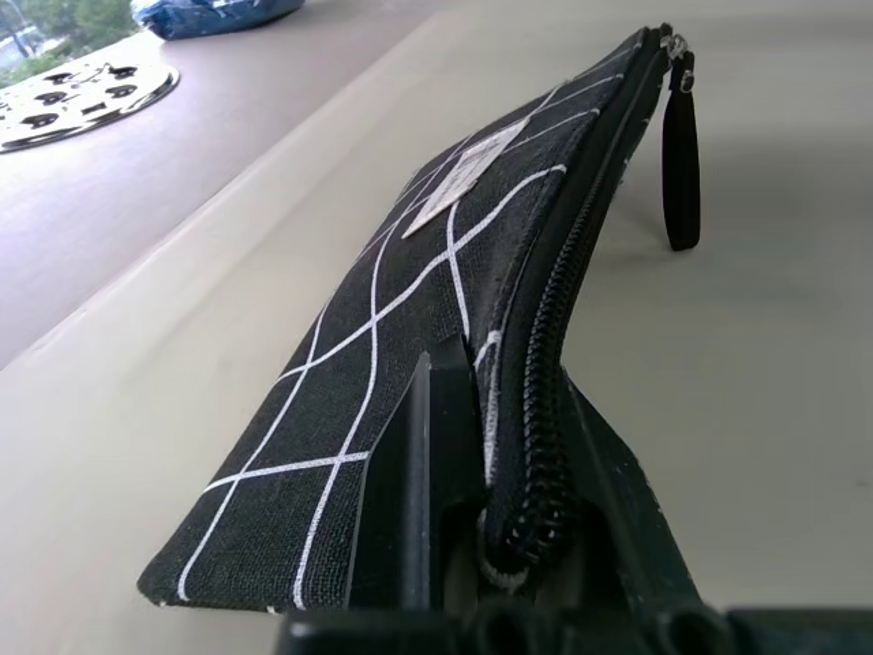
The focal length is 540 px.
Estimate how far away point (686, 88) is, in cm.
15.7
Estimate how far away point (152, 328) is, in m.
0.19
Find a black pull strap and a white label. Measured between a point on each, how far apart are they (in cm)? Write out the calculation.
Black pull strap: at (679, 167), depth ~ 17.9 cm
White label: at (450, 190), depth ~ 16.2 cm
Offset in the image plane ~ 7.8 cm
Depth offset = 17.9 - 16.2 = 1.7 cm
Distance = sqrt(offset in the image plane**2 + depth offset**2) = sqrt(7.8**2 + 1.7**2) = 8.0 cm
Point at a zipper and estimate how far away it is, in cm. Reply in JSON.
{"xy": [538, 532], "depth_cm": 6.0}
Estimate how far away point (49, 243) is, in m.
0.25
